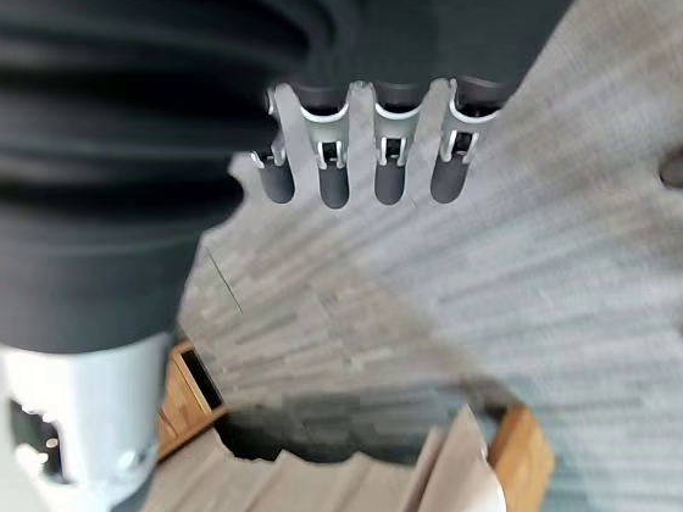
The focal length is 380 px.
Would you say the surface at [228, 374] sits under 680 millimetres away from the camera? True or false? False.
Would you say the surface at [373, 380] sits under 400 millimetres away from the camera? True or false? False.
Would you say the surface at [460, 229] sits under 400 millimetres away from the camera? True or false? False.
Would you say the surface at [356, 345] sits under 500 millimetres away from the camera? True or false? False.
